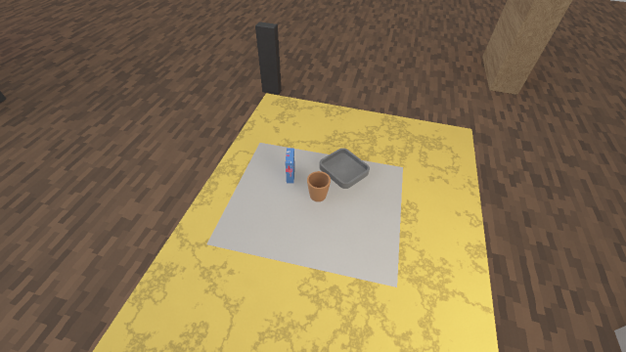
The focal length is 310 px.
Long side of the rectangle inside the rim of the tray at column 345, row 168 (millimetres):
81
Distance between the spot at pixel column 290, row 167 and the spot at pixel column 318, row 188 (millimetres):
77
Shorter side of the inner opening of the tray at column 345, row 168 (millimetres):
72
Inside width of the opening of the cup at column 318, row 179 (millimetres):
40
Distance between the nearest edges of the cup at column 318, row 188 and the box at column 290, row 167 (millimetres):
37
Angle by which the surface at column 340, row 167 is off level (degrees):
0
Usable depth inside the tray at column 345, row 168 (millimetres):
11
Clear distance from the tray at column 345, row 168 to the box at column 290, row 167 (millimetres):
54
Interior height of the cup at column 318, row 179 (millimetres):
41
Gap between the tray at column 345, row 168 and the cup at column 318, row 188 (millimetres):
32
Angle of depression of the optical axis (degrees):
47
